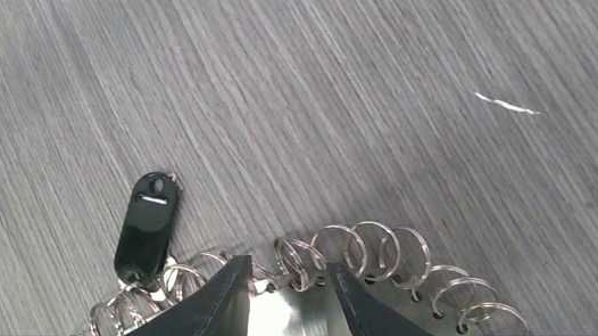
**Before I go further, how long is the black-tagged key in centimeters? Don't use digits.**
Five centimetres.

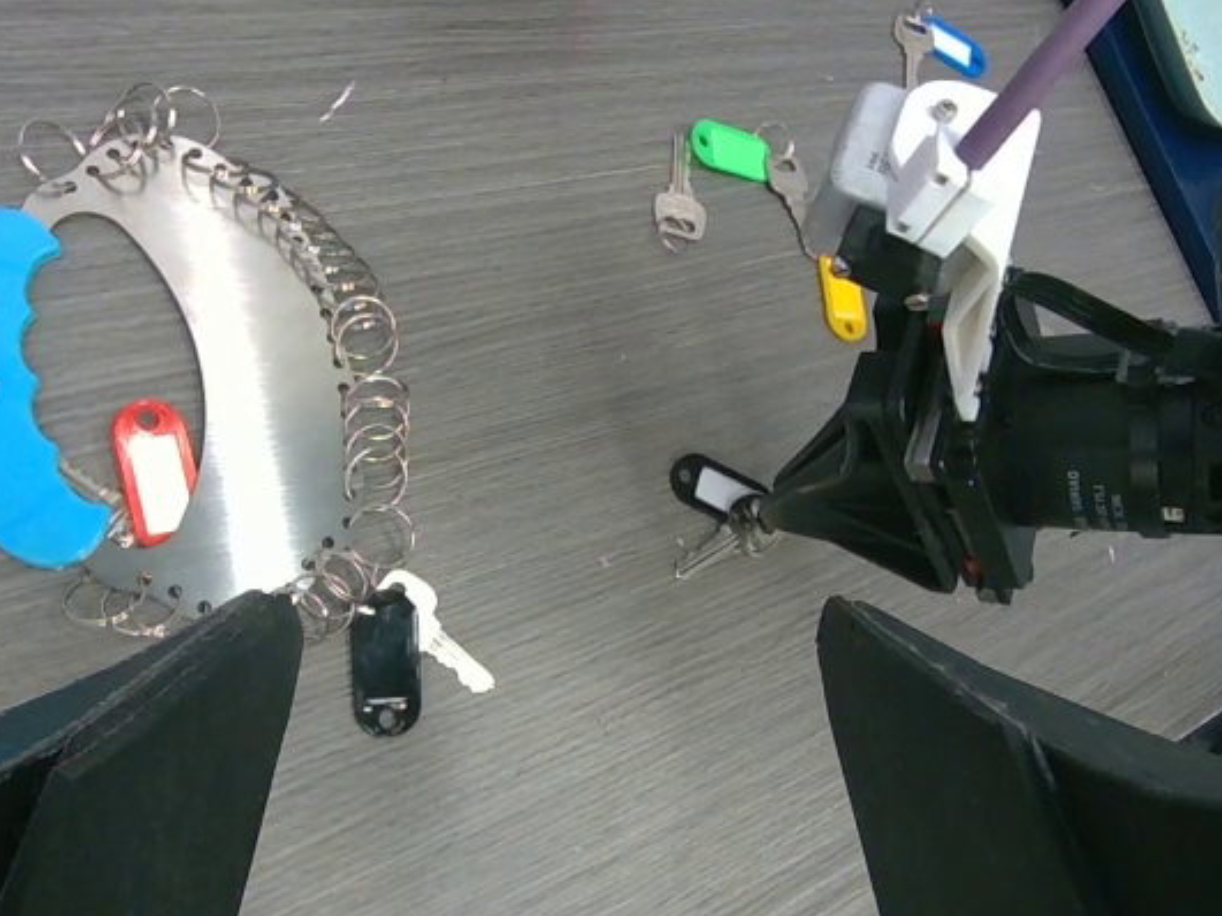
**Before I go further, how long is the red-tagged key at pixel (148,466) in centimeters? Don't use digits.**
Four centimetres.

